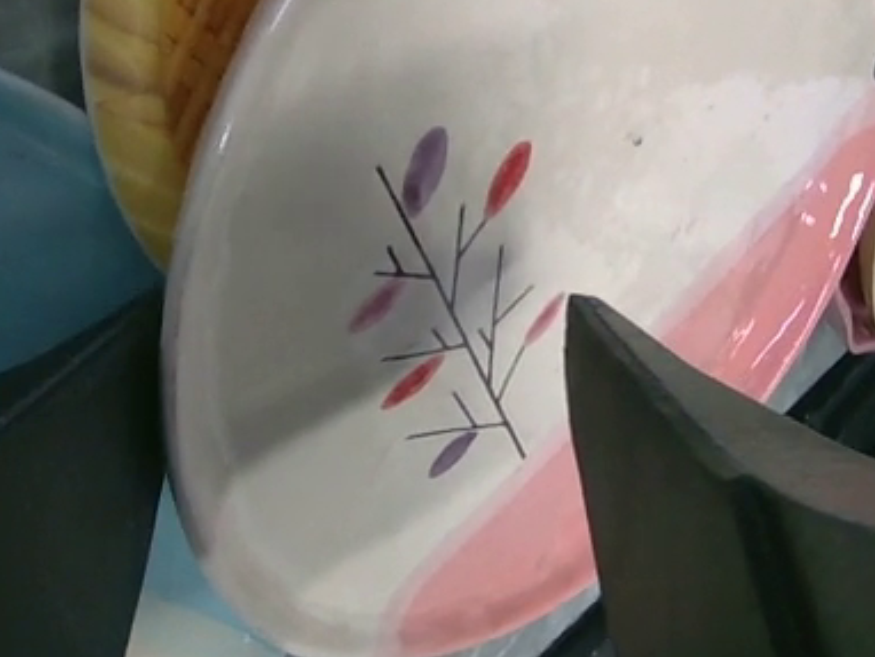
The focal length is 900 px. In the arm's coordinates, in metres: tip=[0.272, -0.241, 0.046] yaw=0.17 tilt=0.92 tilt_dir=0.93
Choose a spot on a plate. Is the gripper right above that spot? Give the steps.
Plate: pixel (576, 108)
Where the gripper would land: (374, 310)
Error right in the picture ≈ 0.045 m
Error up in the picture ≈ 0.029 m
Picture right, in the arm's axes = (cos(yaw), sin(yaw)) = (cos(0.17), sin(0.17)) = (0.986, 0.169)
Picture up, in the arm's axes = (-sin(yaw), cos(yaw)) = (-0.169, 0.986)
Move = error right × picture right + error up × picture up = 0.045 × (0.986, 0.169) + 0.029 × (-0.169, 0.986) = (0.039, 0.036) m
Goal = tip + move = (0.272, -0.241) + (0.039, 0.036) = (0.311, -0.205) m
Length of the move = √(0.039² + 0.036²) = 0.053 m
Lined up (within 0.02 m)? 0.053 ≥ 0.02, so no
